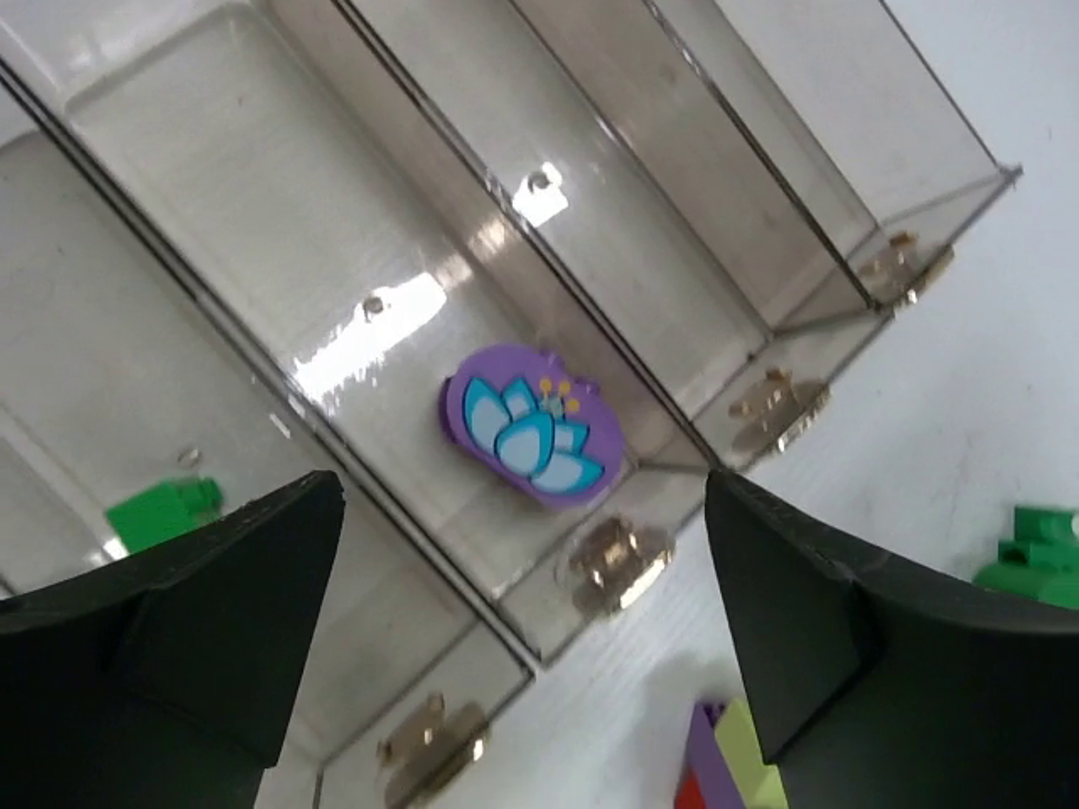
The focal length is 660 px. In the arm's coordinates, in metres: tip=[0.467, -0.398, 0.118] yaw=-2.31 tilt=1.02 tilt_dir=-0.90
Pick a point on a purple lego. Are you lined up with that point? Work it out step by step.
Purple lego: pixel (536, 422)
Spot straight below the gripper: (463, 487)
Error right in the picture ≈ 0.019 m
Error up in the picture ≈ 0.020 m
Picture right, in the arm's axes = (cos(yaw), sin(yaw)) = (cos(-2.31), sin(-2.31)) = (-0.674, -0.739)
Picture up, in the arm's axes = (-sin(yaw), cos(yaw)) = (0.739, -0.674)
Move = error right × picture right + error up × picture up = 0.019 × (-0.674, -0.739) + 0.020 × (0.739, -0.674) = (0.002, -0.028) m
Target = tip + move = (0.467, -0.398) + (0.002, -0.028) = (0.469, -0.426) m
Distance to move = √(0.002² + (-0.028)²) = 0.028 m
Lined up (within 0.02 m)? 0.028 ≥ 0.02, so no
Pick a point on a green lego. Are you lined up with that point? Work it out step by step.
Green lego: pixel (177, 506)
Spot straight below the gripper: (463, 487)
Error right in the picture ≈ -0.086 m
Error up in the picture ≈ -0.005 m
Picture right, in the arm's axes = (cos(yaw), sin(yaw)) = (cos(-2.31), sin(-2.31)) = (-0.674, -0.739)
Picture up, in the arm's axes = (-sin(yaw), cos(yaw)) = (0.739, -0.674)
Move = error right × picture right + error up × picture up = -0.086 × (-0.674, -0.739) + (-0.005) × (0.739, -0.674) = (0.054, 0.067) m
Target = tip + move = (0.467, -0.398) + (0.054, 0.067) = (0.521, -0.331) m
Distance to move = √(0.054² + 0.067²) = 0.086 m
Lined up (within 0.02 m)? 0.086 ≥ 0.02, so no
